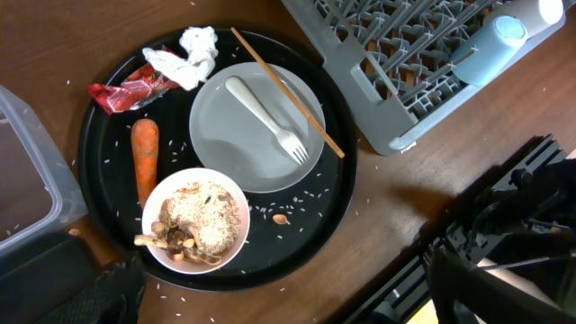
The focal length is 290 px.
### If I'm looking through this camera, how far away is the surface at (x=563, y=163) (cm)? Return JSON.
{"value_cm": 34.0}

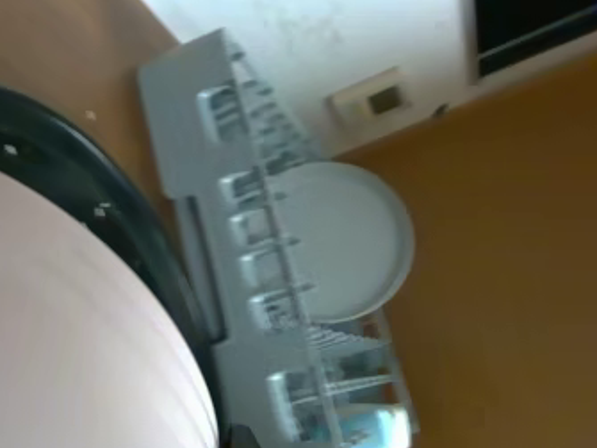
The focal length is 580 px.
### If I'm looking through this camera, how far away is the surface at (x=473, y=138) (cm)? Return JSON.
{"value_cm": 108.2}

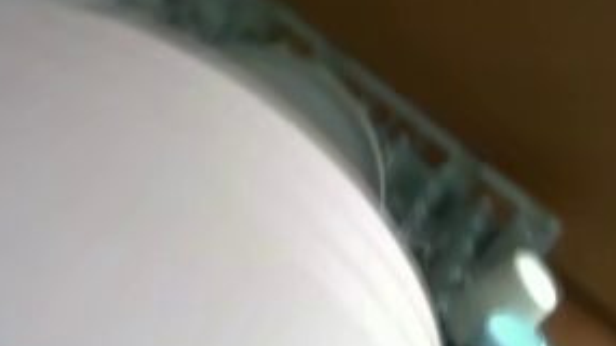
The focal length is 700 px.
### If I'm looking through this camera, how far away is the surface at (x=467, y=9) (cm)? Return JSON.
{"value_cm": 80.1}

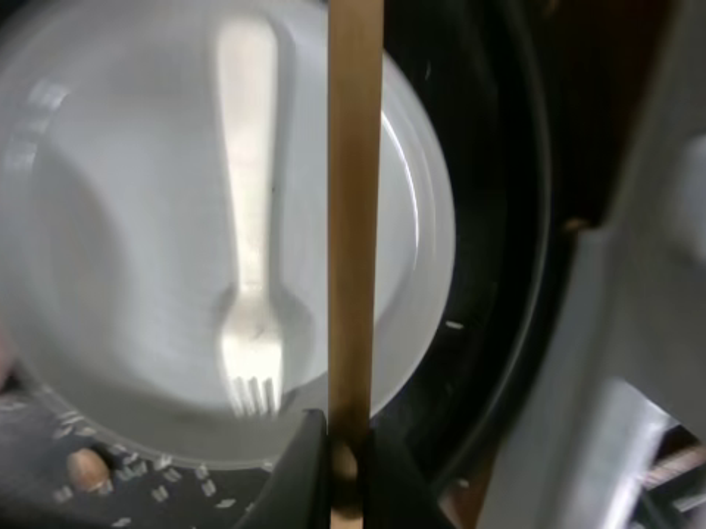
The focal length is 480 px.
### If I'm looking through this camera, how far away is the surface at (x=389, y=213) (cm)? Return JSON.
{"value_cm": 18.8}

